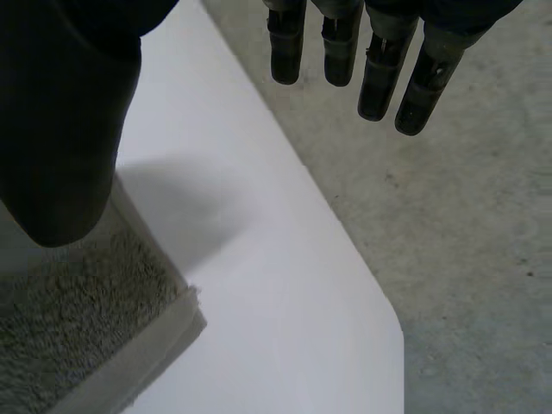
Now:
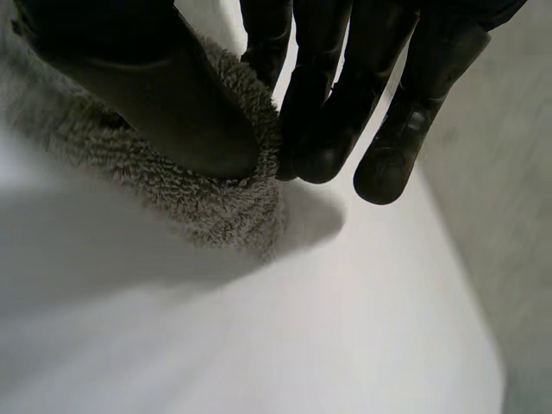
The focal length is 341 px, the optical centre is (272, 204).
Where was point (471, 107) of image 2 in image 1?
[318, 47]
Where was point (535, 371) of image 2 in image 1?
[425, 316]
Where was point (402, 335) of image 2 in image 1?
[268, 336]
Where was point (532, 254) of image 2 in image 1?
[404, 198]
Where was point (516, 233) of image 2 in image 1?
[386, 179]
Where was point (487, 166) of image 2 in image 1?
[346, 112]
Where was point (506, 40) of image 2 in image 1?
out of view
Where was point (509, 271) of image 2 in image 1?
[387, 221]
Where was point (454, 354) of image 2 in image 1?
[345, 331]
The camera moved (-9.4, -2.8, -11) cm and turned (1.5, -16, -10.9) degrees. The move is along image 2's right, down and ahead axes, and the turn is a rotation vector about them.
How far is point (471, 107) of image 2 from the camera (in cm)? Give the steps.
Match in image 1: (318, 47)
Lens distortion: small
With the camera's turn undone = (318, 47) rotated by (-1.5, 16, 10.9) degrees = (452, 65)
Parallax in y = 65 - 107 = -42 px
Pixels from centre = 65 - 204 = -139 px
Depth = (focal length · move down - pixels from centre · move ahead) / parallax = (341 · (-2.8) - (-139) · (-11)) / (-42) = (-954.8 - 1529) / (-42) = -2483.8 / (-42) = 59.1 cm
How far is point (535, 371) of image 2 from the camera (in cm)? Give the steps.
Match in image 1: (425, 316)
Lens distortion: small
With the camera's turn undone = (425, 316) rotated by (-1.5, 16, 10.9) degrees = (530, 390)
Parallax in y = 390 - 371 = 19 px
Pixels from centre = 390 - 204 = 186 px
Depth = (focal length · move down - pixels from centre · move ahead) / parallax = (341 · (-2.8) - 186 · (-11)) / 19 = (-954.8 - (-2046)) / 19 = 1091.2 / 19 = 57.4 cm
